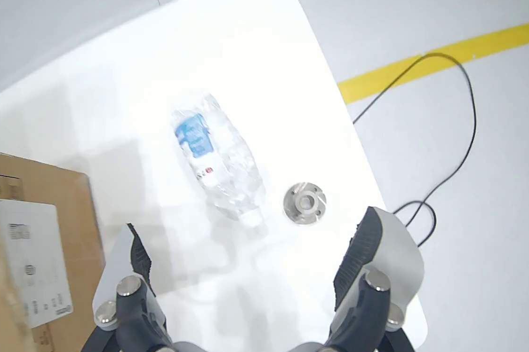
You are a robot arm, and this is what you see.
To widen the gap between the round metal fitting and the plastic bottle at (217, 163) by moving only the round metal fitting, should it be shoved right or left in the image?
Right.

Which way, left or right, should the view swing so the shot moves off the plastic bottle at (217, 163) and onto the round metal fitting?
Right.

